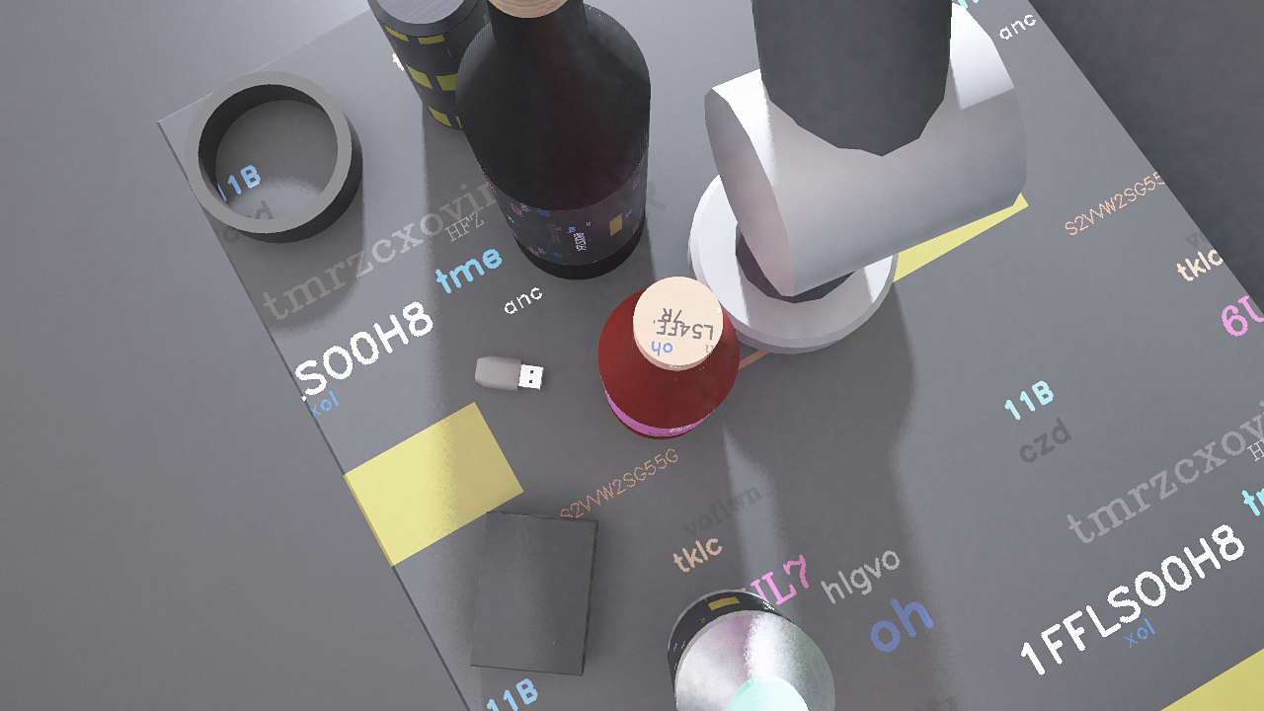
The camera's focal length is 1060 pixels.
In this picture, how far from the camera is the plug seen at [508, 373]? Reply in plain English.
It's roughly 57.6 cm from the lens.
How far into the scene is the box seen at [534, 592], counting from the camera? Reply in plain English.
53.7 cm, roughly.
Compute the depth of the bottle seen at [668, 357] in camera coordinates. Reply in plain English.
About 35.3 cm.
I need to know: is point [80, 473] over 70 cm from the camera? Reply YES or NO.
YES
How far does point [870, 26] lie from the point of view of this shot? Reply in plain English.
32.1 cm from the camera.
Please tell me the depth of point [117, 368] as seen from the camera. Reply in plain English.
The depth is 135.8 cm.
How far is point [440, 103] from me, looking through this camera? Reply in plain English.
Roughly 55.6 cm from the viewpoint.
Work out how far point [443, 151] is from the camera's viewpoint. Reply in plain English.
Maybe 60.0 cm.
